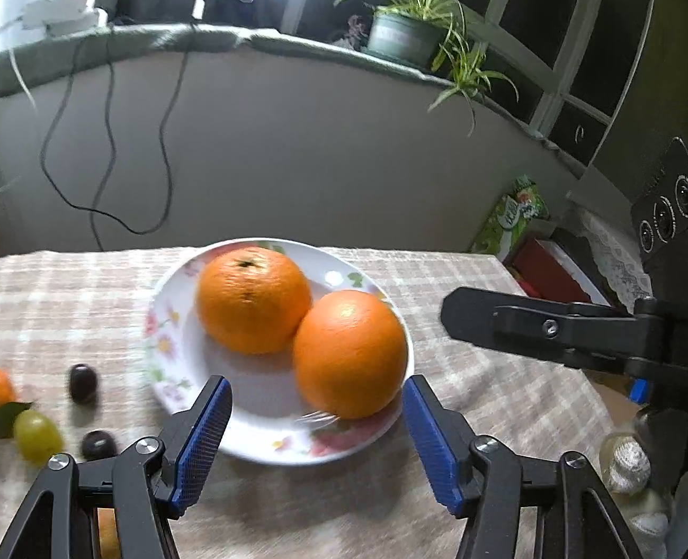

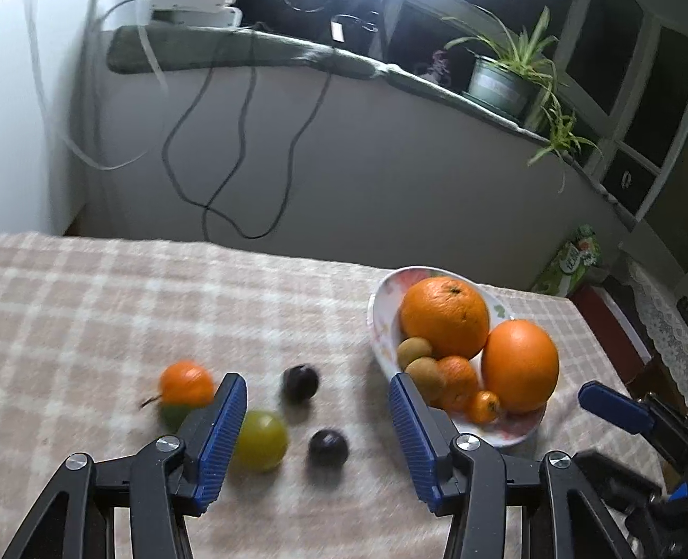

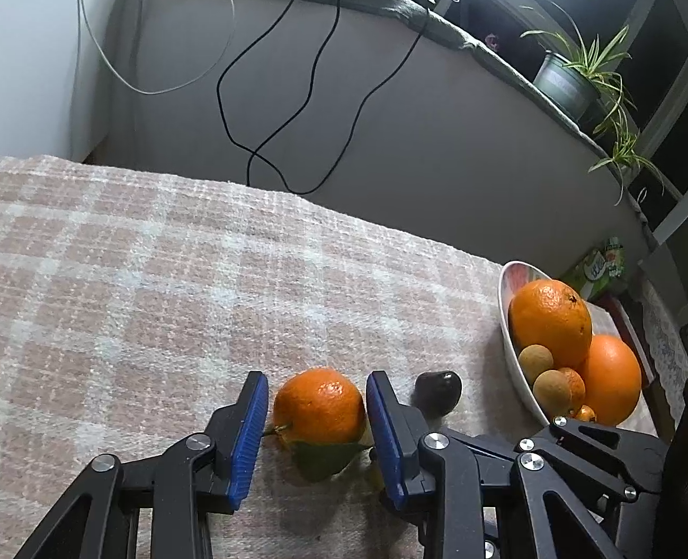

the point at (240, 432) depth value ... 3.2 inches
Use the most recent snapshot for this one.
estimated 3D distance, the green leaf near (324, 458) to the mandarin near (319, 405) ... 0.8 inches
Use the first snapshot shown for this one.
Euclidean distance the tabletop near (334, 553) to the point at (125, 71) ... 22.7 inches
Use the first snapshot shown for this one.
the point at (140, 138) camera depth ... 15.7 inches
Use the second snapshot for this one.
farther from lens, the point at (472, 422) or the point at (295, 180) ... the point at (295, 180)
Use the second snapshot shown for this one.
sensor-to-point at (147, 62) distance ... 13.1 inches
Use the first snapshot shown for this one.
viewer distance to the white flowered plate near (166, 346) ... 6.8 inches
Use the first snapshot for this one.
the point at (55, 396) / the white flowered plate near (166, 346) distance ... 3.6 inches
